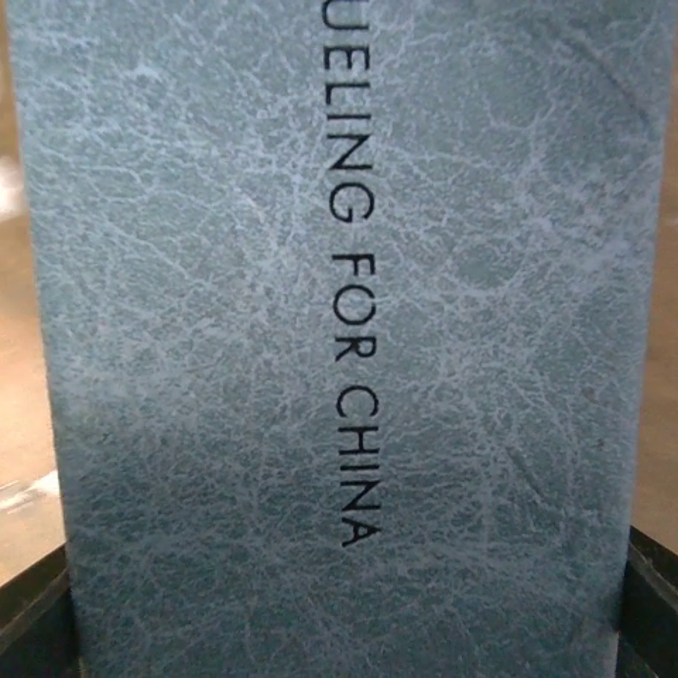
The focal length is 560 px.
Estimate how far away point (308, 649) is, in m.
0.062
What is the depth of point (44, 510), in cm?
9.6
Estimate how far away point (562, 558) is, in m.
0.061
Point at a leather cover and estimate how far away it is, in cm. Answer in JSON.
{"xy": [343, 232], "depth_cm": 5.4}
